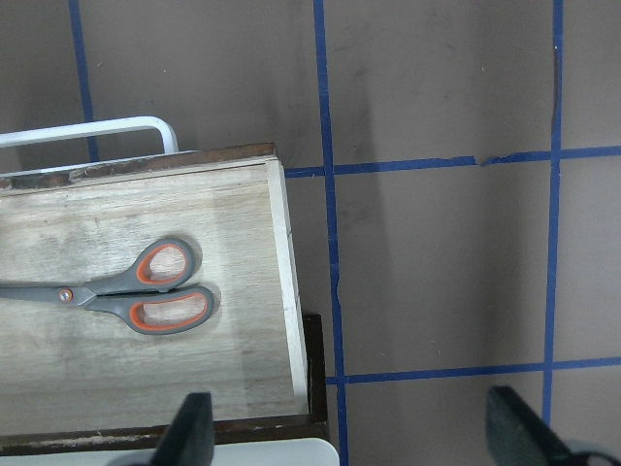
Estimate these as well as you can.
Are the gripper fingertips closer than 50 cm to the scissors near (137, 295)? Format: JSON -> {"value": true}
